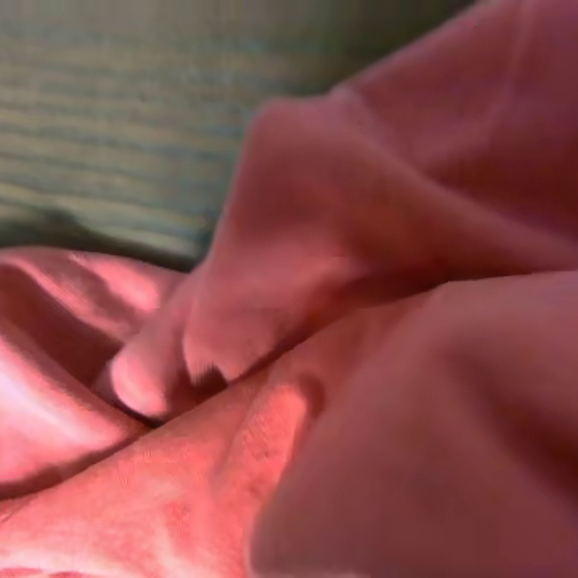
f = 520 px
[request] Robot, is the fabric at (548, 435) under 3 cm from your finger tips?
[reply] no
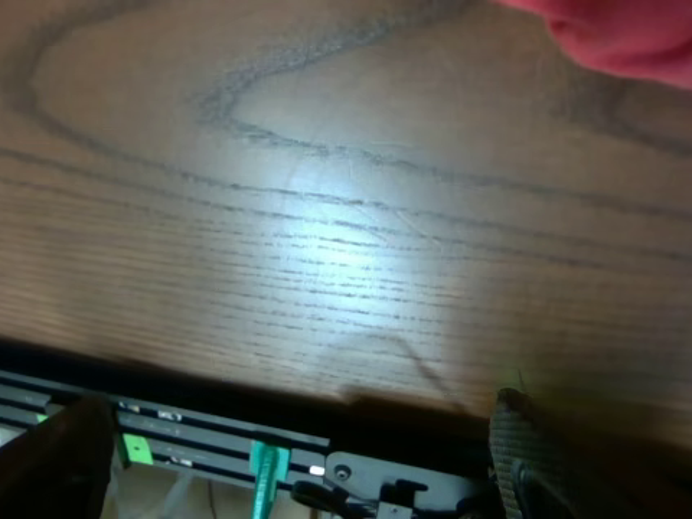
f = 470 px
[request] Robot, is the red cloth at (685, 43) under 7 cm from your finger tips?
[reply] no
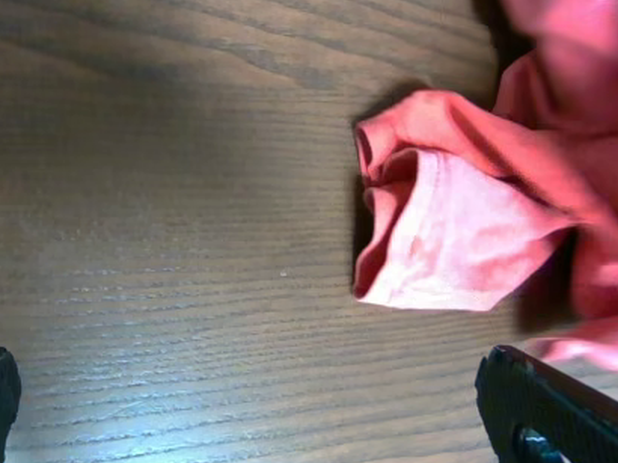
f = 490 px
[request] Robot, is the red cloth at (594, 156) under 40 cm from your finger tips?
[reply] yes
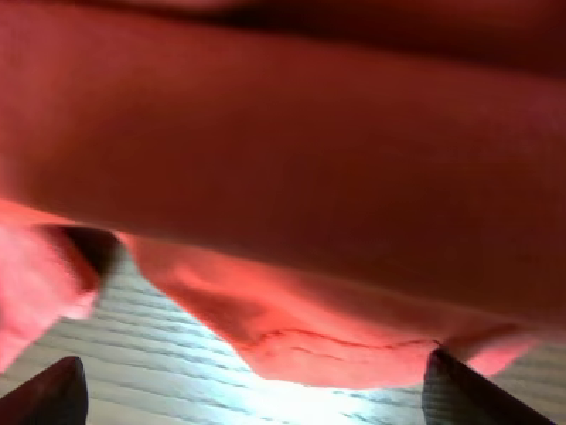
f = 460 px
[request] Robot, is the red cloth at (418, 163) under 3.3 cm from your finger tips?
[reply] no
